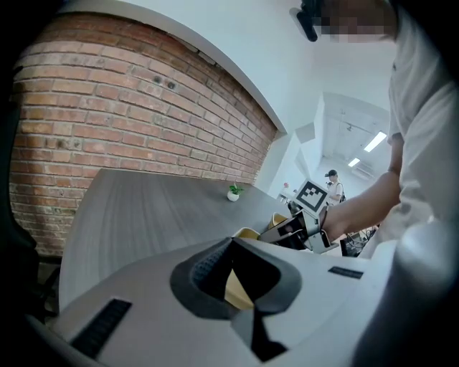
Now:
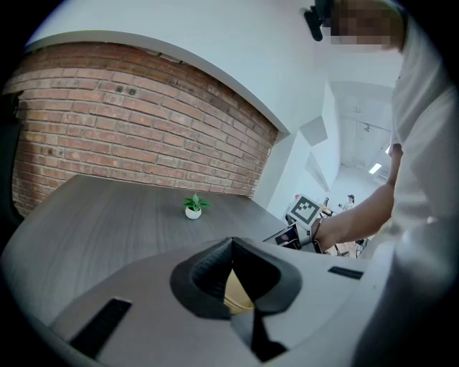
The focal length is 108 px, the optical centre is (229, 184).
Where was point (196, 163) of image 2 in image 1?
[219, 157]
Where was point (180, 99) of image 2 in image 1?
[213, 101]
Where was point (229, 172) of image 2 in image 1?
[241, 164]
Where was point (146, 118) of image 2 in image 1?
[184, 114]
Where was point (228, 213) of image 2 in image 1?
[248, 196]
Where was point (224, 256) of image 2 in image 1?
on the gripper
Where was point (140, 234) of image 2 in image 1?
[214, 214]
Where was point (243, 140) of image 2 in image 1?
[253, 138]
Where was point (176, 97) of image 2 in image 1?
[210, 98]
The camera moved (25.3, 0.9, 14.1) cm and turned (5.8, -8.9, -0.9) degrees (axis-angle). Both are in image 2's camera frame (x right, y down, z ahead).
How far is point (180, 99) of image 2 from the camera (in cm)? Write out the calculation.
In image 1: (213, 101)
Lens distortion: too large to triangulate
Depth by eye ≈ 44.7 cm
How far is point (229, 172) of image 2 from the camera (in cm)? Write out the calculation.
In image 1: (241, 164)
Lens distortion: small
Without the rotation = (241, 164) rotated by (-5.8, 8.9, 0.9) degrees = (258, 175)
Disparity in x = 258 - 229 = 29 px
Pixels from centre = 258 - 229 = 29 px
Depth = (focal length × move right - pixels from centre × move ahead) / disparity = (108 × 25.3 - 29 × 14.1) / 29 = (2732.4 - 408.9) / 29 = 2323.5 / 29 = 80.1 cm
